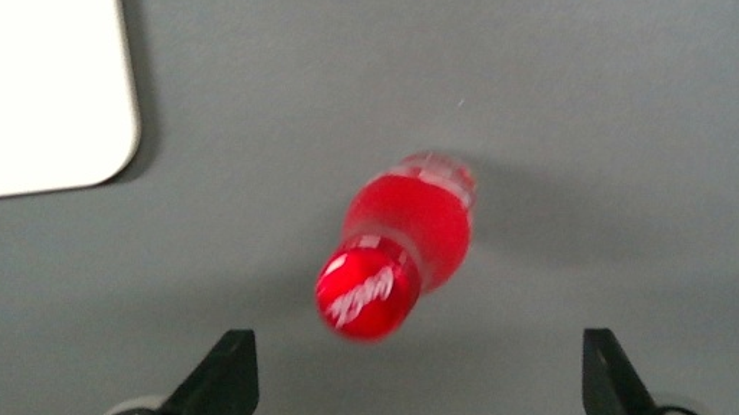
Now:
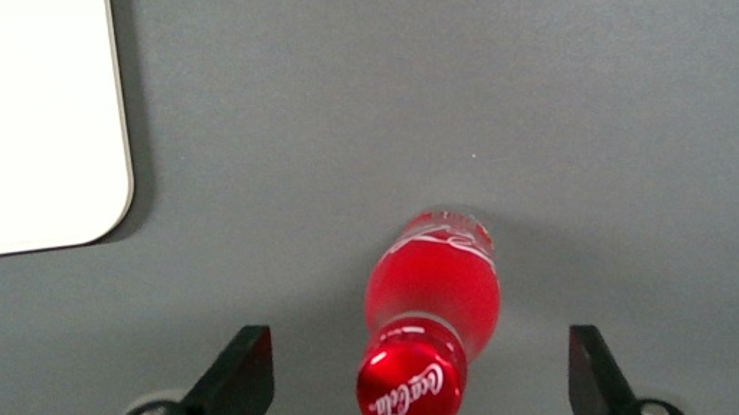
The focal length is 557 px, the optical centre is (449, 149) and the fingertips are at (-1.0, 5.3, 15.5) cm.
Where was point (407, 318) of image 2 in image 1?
[362, 236]
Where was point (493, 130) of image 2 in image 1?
[480, 78]
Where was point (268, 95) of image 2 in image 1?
[264, 44]
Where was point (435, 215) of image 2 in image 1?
[419, 157]
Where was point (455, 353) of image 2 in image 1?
[406, 267]
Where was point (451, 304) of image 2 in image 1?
[414, 228]
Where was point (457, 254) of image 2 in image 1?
[426, 187]
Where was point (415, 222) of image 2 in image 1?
[401, 165]
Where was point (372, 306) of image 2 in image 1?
[342, 233]
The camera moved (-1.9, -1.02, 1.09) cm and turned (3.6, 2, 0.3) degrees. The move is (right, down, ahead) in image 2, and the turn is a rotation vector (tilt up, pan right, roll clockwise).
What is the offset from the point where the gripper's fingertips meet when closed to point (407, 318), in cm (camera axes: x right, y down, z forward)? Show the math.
Match in image 1: (362, 236)
Lens distortion: small
Without the rotation = (362, 236) rotated by (-3.6, -2, -0.3) degrees = (341, 273)
Shift in x = 341 - 407 = -66 px
Pixels from centre = 341 - 449 = -108 px
Depth = (focal length * move right - pixels from centre * move ahead) / shift = (557 * (-1.9) - (-108) * 1.09) / (-66) = (-1058.3 - (-117.72)) / (-66) = -940.58 / (-66) = 14.3 cm
Right of the camera = (x - centre x) * depth / focal length = (407 - 449) * 14.3 / 557 = -1.1 cm
Down from the camera = (y - centre y) * depth / focal length = (318 - 149) * 14.3 / 557 = 4.3 cm
Offset = (right, down, depth) - fingertips = (-1.1, 4.3, 14.3) - (-1.0, 5.3, 15.5) = (-0.1, -1.0, -1.2) cm
Would the fingertips close on that exact spot? maybe
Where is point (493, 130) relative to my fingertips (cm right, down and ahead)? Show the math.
Match in image 1: (480, 78)
Lens distortion: small
Without the rotation = (480, 78) rotated by (-3.6, -2, -0.3) degrees = (460, 113)
Shift in x = 460 - 493 = -33 px
Pixels from centre = 460 - 449 = 11 px
Depth = (focal length * move right - pixels from centre * move ahead) / shift = (557 * (-1.9) - 11 * 1.09) / (-33) = (-1058.3 - 11.99) / (-33) = -1070.29 / (-33) = 32.4 cm
Right of the camera = (x - centre x) * depth / focal length = (493 - 449) * 32.4 / 557 = 2.6 cm
Down from the camera = (y - centre y) * depth / focal length = (130 - 149) * 32.4 / 557 = -1.1 cm
Offset = (right, down, depth) - fingertips = (2.6, -1.1, 32.4) - (-1.0, 5.3, 15.5) = (3.6, -6.4, 16.9) cm
Would the fingertips close on that exact spot? no
